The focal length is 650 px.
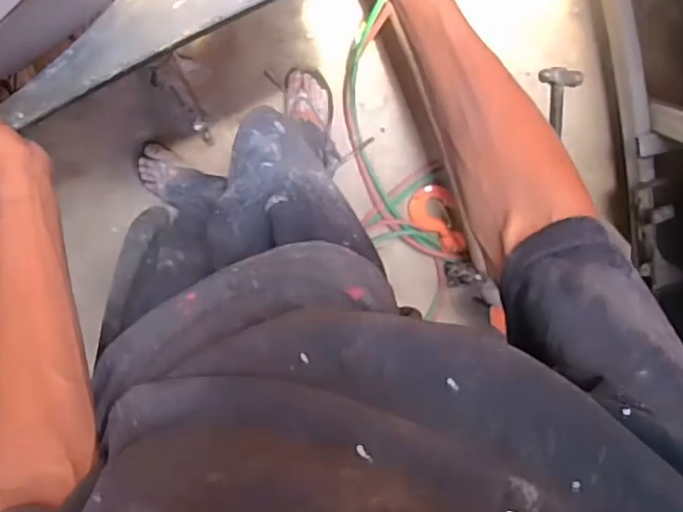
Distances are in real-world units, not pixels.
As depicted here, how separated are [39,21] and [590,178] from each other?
5.104 feet

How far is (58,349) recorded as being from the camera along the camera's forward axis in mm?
424

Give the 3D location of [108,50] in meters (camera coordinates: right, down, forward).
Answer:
(-0.184, -0.176, 0.492)

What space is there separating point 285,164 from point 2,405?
457 mm

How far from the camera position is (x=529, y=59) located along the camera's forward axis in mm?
1501

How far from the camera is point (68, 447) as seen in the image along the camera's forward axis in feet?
1.261

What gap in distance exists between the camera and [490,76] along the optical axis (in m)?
0.432

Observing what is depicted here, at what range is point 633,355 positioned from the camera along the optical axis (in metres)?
0.287

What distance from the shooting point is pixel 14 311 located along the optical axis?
417mm

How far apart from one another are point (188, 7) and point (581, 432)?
42.9 cm

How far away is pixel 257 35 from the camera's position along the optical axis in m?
1.351

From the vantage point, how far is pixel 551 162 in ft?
1.306

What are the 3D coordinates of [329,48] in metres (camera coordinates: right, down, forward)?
(-0.012, -0.462, 1.396)

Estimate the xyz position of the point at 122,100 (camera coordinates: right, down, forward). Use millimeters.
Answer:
(-442, -334, 1267)

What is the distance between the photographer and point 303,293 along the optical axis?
1.822 ft
